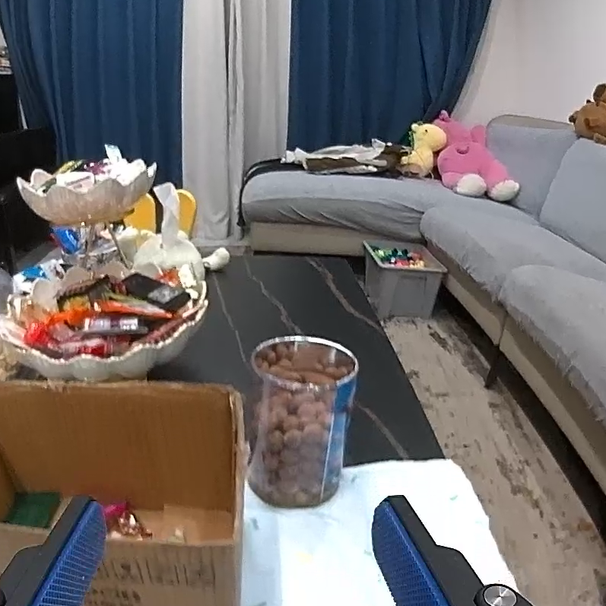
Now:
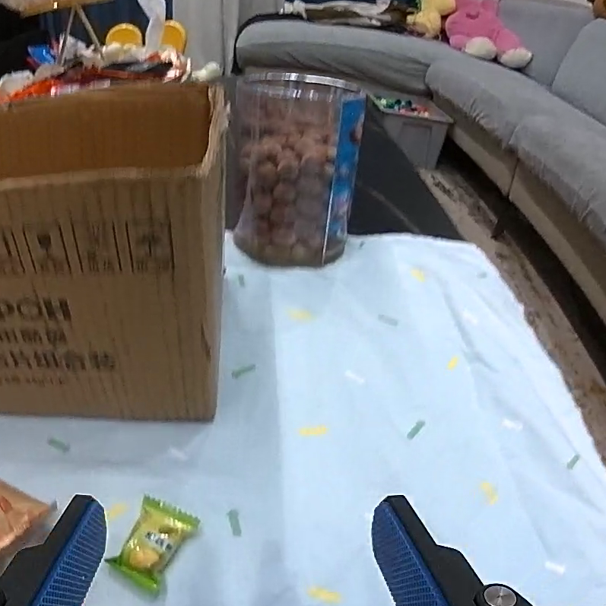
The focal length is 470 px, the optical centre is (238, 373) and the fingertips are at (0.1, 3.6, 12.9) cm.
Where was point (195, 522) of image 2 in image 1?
out of view
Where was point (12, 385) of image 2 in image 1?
out of view
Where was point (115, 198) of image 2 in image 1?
[177, 553]
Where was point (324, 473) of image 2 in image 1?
out of view
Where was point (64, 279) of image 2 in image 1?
[137, 584]
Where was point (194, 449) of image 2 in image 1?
out of view
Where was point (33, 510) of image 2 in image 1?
out of view
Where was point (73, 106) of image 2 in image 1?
[119, 397]
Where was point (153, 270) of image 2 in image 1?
[201, 585]
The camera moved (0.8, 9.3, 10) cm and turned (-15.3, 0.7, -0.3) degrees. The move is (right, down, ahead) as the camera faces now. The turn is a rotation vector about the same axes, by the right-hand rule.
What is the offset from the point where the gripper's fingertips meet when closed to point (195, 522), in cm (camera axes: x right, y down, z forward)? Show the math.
Same point in image 1: out of view, so can't triangulate
Estimated depth ≈ 21.3 cm
Right of the camera ≈ -2.1 cm
Down from the camera ≈ 7.0 cm
Offset = (right, down, depth) - fingertips = (-2.1, 7.0, 21.3) - (0.1, 3.6, 12.9) = (-2.2, 3.4, 8.4) cm
Would the fingertips close on that exact spot? no
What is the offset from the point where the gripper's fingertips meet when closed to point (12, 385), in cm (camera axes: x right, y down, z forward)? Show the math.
Same point in image 1: out of view, so can't triangulate
Estimated depth ≈ 23.8 cm
Right of the camera ≈ -12.5 cm
Down from the camera ≈ 0.6 cm
Offset = (right, down, depth) - fingertips = (-12.5, 0.6, 23.8) - (0.1, 3.6, 12.9) = (-12.6, -3.0, 10.9) cm
Would the fingertips close on that exact spot? no
